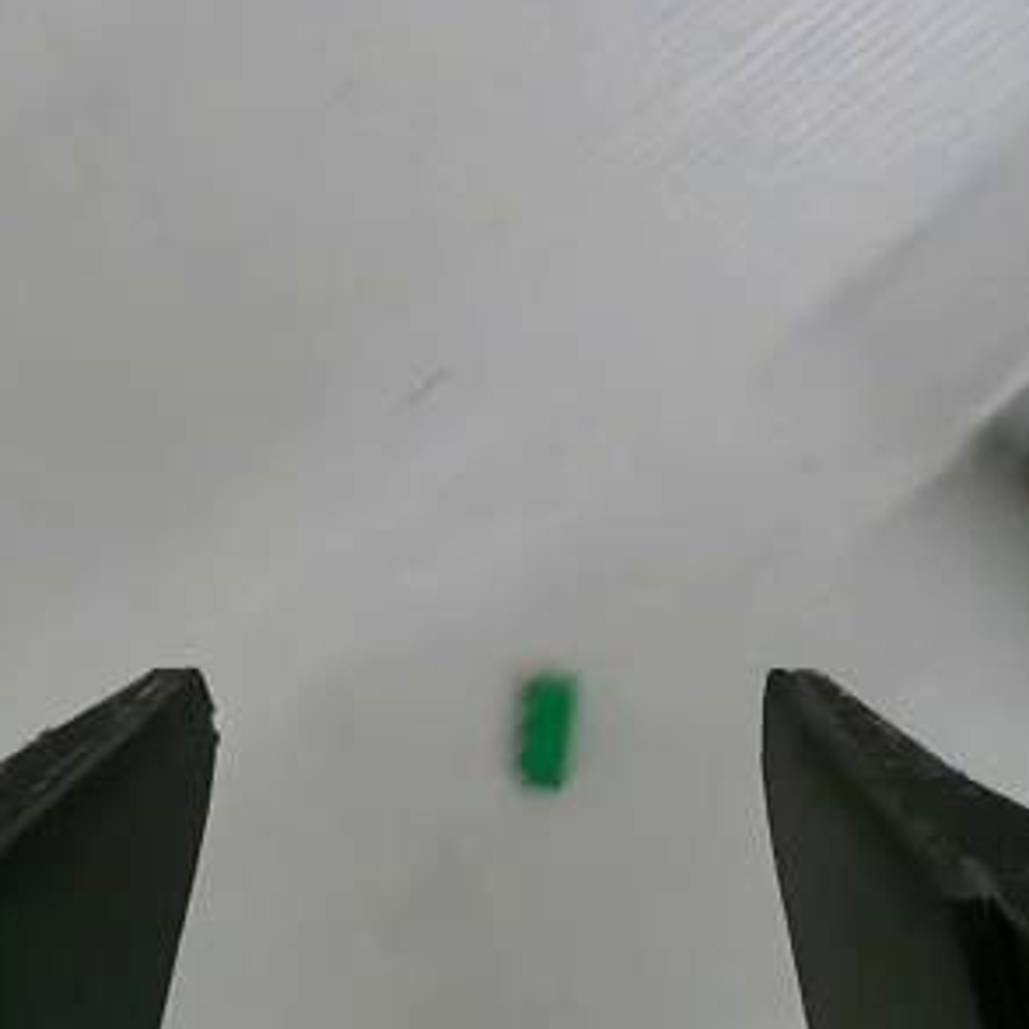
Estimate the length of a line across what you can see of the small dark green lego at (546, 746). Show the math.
Actual size ≈ 2.6 cm
Edges: (546, 673), (546, 789)
Apparent size = 789 - 673 = 116 px
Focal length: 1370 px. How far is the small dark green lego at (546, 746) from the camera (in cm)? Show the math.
Distance from the camera = focal length × actual size / apparent size = 1370 × 2.6 / 116 = 30.7 cm
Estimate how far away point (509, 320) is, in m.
0.29
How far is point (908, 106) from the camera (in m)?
0.28
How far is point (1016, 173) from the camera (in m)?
0.27
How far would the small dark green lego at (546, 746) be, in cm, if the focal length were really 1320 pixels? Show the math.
Distance from the camera = focal length × actual size / apparent size = 1320 × 2.6 / 116 = 29.6 cm
